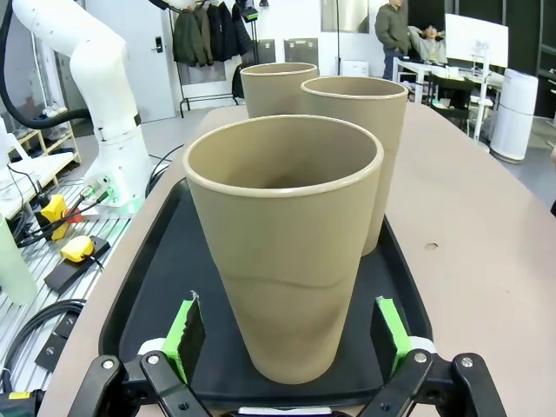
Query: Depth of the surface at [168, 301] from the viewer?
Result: approximately 26.7 centimetres
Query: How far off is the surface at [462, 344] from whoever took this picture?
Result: approximately 21.0 centimetres
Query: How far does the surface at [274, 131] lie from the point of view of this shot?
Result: approximately 16.8 centimetres
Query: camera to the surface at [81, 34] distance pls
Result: approximately 45.2 centimetres
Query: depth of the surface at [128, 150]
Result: approximately 63.0 centimetres
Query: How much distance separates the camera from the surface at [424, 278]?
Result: approximately 27.4 centimetres
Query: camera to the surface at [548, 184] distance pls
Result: approximately 201.4 centimetres
